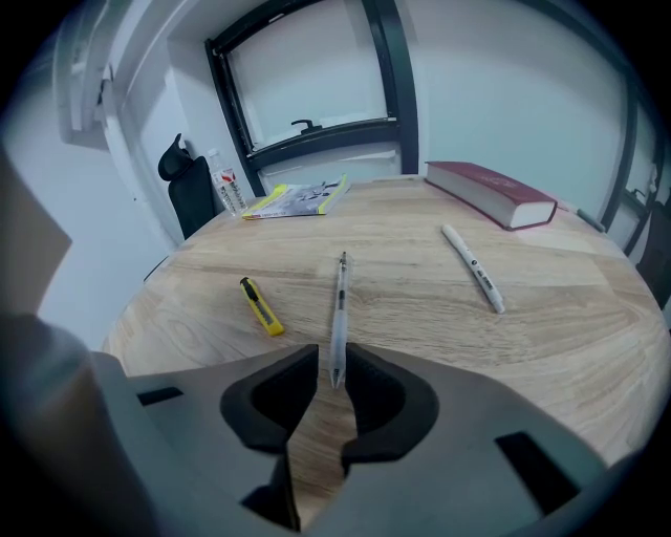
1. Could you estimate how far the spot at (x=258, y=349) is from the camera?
~12.8 centimetres
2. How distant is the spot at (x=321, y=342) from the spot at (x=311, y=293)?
~5.6 centimetres
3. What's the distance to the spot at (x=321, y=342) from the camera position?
~12.4 centimetres
